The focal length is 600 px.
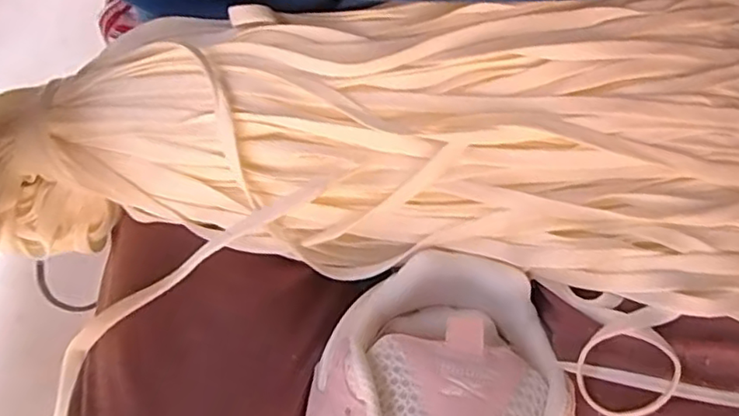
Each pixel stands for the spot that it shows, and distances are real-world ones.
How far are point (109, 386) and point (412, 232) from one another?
14.2cm

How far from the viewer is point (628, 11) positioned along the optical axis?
25.6 cm

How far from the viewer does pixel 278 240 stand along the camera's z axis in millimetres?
281

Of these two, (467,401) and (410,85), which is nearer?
(467,401)

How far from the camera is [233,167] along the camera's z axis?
26.5 cm

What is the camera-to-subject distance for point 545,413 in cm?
23.4

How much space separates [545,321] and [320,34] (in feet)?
0.550

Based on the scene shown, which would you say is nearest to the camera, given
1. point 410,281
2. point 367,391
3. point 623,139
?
point 367,391

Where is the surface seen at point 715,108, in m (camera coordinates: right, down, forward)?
(0.155, -0.044, 0.254)

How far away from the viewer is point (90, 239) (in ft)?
1.082

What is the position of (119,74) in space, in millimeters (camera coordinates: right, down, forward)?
(-111, -61, 277)

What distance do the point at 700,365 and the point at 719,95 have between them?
11.8cm

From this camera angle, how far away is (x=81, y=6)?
0.860m

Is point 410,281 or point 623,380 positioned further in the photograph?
point 410,281

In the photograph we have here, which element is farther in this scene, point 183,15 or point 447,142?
point 183,15

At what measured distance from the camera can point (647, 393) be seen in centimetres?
23.8

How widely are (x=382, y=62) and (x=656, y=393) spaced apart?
177 millimetres

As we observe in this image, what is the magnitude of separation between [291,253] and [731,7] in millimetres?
243

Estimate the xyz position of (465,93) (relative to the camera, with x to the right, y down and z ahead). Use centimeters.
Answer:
(4.4, -5.2, 26.5)

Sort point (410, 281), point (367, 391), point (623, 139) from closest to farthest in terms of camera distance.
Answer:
point (367, 391) < point (623, 139) < point (410, 281)

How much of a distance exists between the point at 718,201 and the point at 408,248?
0.139m

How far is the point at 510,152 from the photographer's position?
0.865 feet

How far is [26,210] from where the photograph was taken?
1.046ft
